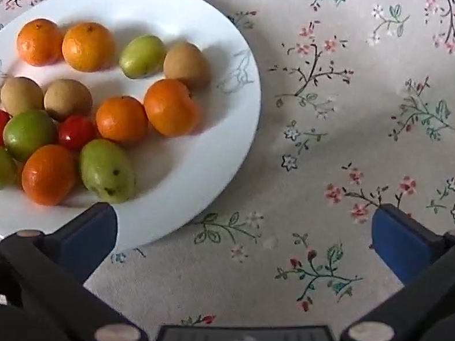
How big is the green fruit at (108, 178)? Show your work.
Physical size ≈ 3.5 cm
Endpoints: (98, 139), (115, 204)
Apparent size = √((115 - 98)² + (204 - 139)²) = 67 px
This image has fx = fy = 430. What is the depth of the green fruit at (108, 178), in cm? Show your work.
Distance from the camera = focal length × physical size / apparent size = 430 × 3.5 / 67 = 22.5 cm
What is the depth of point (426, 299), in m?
0.064
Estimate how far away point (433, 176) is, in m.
0.242
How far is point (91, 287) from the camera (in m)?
0.200
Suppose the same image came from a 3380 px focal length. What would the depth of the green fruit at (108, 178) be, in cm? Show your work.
Distance from the camera = focal length × physical size / apparent size = 3380 × 3.5 / 67 = 176.6 cm
